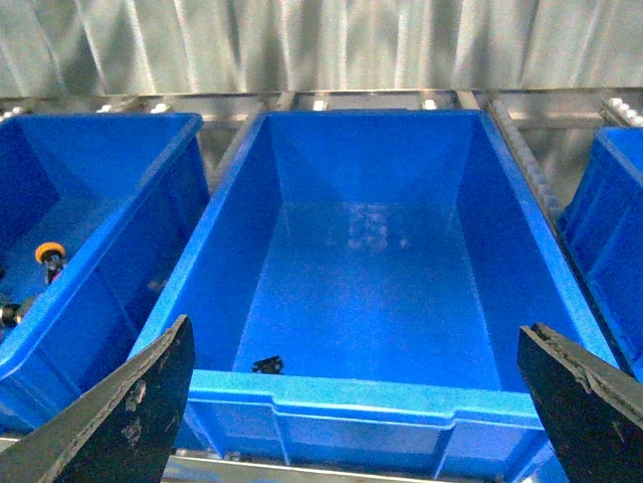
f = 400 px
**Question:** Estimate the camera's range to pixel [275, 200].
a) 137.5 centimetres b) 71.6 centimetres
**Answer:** b)

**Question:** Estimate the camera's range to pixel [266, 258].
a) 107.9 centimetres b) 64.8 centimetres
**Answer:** b)

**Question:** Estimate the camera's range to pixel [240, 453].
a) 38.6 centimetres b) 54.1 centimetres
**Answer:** a)

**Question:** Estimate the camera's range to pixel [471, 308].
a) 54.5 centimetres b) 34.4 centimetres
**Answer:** a)

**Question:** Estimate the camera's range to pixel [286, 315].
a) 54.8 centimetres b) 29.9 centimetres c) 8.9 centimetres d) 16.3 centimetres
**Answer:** a)

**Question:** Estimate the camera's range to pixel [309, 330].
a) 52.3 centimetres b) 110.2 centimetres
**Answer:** a)

